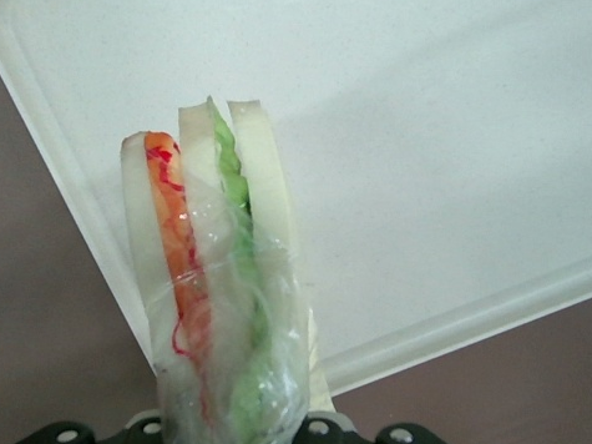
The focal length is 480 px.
Question: What's the range from the camera to the sandwich at x=210, y=317? (Unit: metres)
Answer: About 0.117 meters

Question: What depth would a depth sensor at the camera report for the tray at x=445, y=117? (Unit: metres)
Answer: About 0.257 meters

Question: Say how far the sandwich at x=210, y=317 is from the tray at x=445, y=117. (Unit: metres)
Answer: About 0.188 meters

Question: Estimate the distance from the camera to the spot at pixel x=482, y=3. (Unit: metres)
Answer: About 0.245 meters

Question: Tell which is farther away: the spot at pixel x=377, y=384 or the spot at pixel x=456, y=77.
Answer: The spot at pixel x=377, y=384

Question: How much distance separates the camera from the spot at pixel x=9, y=397? (Unit: metres)
Answer: About 0.271 meters

Question: Looking at this photo, what's the depth of the spot at pixel x=555, y=181? (Unit: metres)
Answer: About 0.271 meters

Question: what's the real distance the spot at pixel x=377, y=384 to the spot at pixel x=9, y=397
(Unit: metres)
Answer: About 0.215 meters

